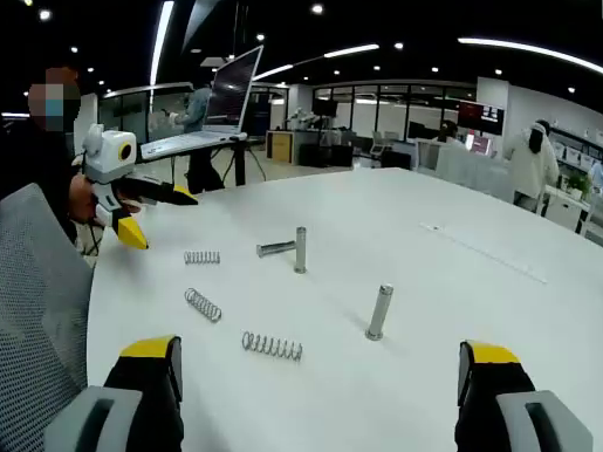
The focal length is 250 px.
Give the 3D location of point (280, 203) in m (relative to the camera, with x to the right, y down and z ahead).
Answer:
(-0.048, -0.052, 0.559)

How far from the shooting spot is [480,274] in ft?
0.972

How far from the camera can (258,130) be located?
18.542 ft

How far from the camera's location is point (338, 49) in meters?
4.314

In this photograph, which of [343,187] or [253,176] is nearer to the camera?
[343,187]

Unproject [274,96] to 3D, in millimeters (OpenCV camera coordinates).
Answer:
(-718, -3294, 5685)

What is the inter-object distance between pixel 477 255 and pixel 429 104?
243.40 inches

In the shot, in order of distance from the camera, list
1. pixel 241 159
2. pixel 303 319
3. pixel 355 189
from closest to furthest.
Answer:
pixel 303 319 < pixel 355 189 < pixel 241 159

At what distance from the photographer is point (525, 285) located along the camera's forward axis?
0.260 m

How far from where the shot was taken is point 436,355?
0.179 m

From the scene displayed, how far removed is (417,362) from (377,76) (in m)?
6.625

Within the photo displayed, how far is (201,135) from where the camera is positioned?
65.6 cm

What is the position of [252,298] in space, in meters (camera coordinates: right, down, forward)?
(-0.054, 0.078, 0.260)

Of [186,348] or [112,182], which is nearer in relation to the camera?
[186,348]

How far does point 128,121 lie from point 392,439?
6864mm

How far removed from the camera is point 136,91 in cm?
448.0

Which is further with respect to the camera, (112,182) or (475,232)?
(475,232)

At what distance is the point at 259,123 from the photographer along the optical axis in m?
5.644

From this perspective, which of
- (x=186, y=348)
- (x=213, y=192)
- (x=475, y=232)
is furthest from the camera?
(x=213, y=192)

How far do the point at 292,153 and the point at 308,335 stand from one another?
4931 millimetres

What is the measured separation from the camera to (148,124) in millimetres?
4825

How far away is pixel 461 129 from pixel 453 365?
341.4cm

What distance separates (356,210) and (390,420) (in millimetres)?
443
